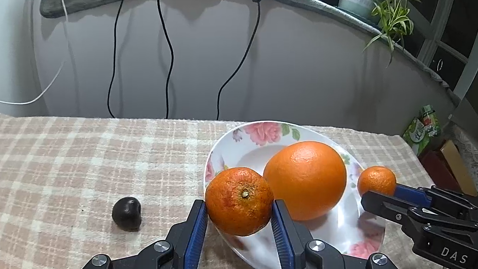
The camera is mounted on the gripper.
Operator: Say the dark fruit @ <127, 214> is blown rightward. Does it drift toward the middle or the edge of the image? Return JSON.
Robot: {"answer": "the middle"}
Operator: If this photo were printed on thin paper and viewed through the back against a light, would the dark fruit @ <127, 214> appear to the left or right of the big orange @ <305, 180>? Return JSON.
Robot: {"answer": "right"}
